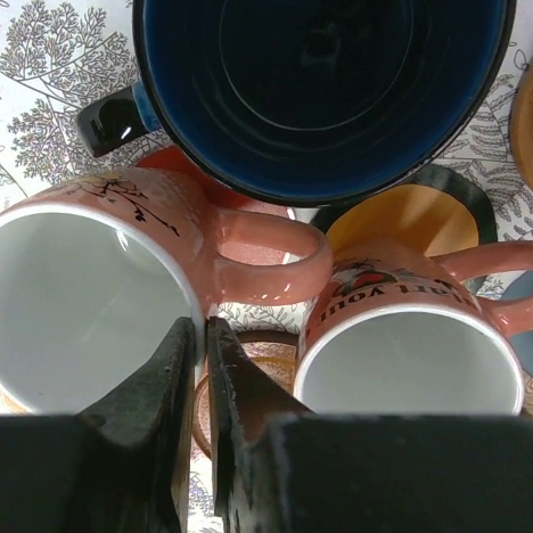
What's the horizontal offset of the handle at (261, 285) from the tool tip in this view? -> 2.0 cm right
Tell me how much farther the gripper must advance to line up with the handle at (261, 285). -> 1.8 cm
